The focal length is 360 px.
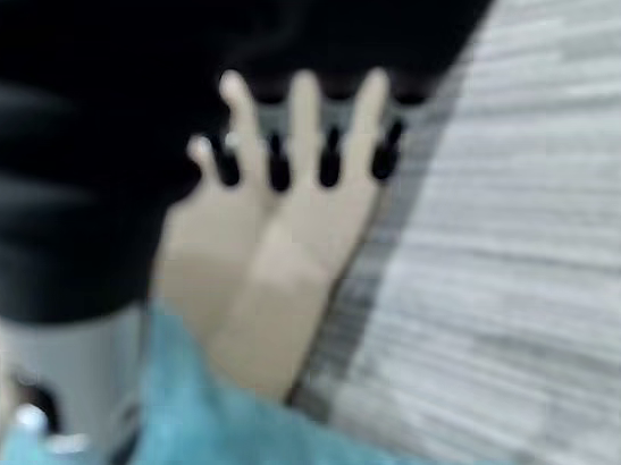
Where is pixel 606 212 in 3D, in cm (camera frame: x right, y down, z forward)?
(34.8, -2.3, 42.2)

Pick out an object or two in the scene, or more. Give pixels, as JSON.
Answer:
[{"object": "cushion", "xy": [249, 439]}]

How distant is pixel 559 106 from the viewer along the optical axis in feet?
1.77

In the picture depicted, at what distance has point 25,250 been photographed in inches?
3.69

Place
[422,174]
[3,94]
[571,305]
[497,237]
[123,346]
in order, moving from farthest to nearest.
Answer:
1. [422,174]
2. [497,237]
3. [571,305]
4. [123,346]
5. [3,94]

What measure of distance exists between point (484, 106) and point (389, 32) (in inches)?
25.13

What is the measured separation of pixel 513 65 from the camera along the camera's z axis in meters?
0.62

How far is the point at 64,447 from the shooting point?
0.14 m

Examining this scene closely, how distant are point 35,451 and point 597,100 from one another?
2.251 ft

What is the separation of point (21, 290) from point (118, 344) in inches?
1.45

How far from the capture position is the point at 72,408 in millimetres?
130

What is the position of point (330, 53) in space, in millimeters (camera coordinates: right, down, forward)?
(4, -38, 78)

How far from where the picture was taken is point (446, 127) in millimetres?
641

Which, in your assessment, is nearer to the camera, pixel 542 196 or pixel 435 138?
pixel 542 196

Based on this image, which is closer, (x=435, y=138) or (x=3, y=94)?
(x=3, y=94)

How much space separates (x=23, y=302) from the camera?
0.11m

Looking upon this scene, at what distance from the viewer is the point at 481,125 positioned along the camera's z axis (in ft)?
1.96

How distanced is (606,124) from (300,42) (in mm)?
577
